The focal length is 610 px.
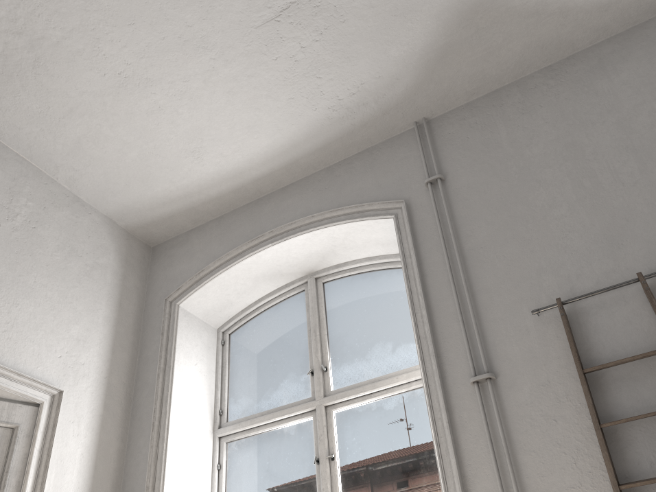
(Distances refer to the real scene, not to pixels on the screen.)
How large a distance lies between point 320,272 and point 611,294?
220 cm

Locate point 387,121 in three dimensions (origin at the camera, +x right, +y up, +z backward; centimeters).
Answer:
(41, 86, -420)

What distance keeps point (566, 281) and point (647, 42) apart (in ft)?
5.31

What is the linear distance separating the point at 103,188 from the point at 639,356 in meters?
3.67

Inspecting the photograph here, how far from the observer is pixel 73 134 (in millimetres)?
4085

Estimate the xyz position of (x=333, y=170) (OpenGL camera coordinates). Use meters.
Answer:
(0.04, 0.55, -4.45)

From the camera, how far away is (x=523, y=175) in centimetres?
359

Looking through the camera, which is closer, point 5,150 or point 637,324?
point 637,324

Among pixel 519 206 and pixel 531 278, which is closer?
pixel 531 278

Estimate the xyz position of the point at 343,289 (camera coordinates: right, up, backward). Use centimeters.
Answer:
(11, -33, -451)

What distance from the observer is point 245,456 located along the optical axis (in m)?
4.21

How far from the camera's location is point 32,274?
3925mm

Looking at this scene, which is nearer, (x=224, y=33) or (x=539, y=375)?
(x=539, y=375)

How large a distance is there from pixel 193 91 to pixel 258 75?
433 millimetres

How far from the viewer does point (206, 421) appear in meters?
4.37

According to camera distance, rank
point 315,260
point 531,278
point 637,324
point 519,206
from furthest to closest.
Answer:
point 315,260 > point 519,206 > point 531,278 > point 637,324

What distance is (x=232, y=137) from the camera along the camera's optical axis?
4215mm

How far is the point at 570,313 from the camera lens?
304 cm

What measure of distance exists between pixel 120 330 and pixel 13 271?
36.0 inches

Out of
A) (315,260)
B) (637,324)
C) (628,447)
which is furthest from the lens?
(315,260)

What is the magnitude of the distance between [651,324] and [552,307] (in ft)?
1.45

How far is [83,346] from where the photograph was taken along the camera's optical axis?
13.4 feet

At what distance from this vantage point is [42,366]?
12.3 ft
